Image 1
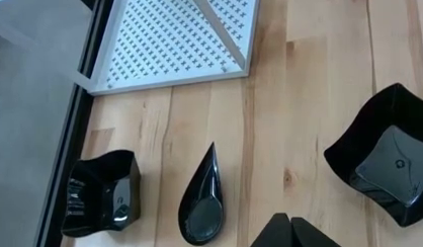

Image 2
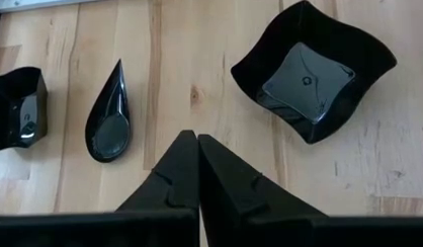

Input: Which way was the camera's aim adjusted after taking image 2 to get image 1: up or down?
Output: Up
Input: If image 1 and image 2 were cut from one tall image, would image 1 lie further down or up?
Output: Up
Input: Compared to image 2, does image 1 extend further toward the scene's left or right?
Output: Left
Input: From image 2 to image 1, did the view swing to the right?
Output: No
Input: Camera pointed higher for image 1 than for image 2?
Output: Yes
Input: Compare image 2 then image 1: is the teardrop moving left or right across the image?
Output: Right
